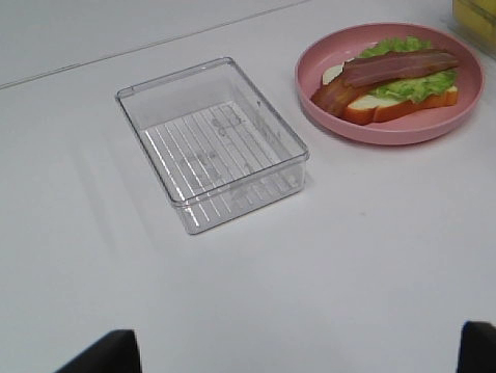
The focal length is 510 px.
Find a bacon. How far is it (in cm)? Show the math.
Pixel: (365, 72)
Endpoints: (341, 75), (454, 56)
Size in the image = √((454 − 341)² + (75 − 56)²) = 115 px
Actual size ≈ 13.2 cm
Distance from the camera = focal length × actual size / size in the image = 510 × 13.2 / 115 = 58.5 cm
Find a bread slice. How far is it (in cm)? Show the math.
Pixel: (367, 109)
Endpoints: (344, 111), (455, 100)
Size in the image = √((455 − 344)² + (111 − 100)²) = 112 px
Actual size ≈ 12.7 cm
Distance from the camera = focal length × actual size / size in the image = 510 × 12.7 / 112 = 57.8 cm
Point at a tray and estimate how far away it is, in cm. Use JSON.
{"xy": [225, 155], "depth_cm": 54.0}
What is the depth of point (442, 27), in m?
0.69
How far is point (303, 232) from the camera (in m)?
0.47
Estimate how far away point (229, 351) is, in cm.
39.2
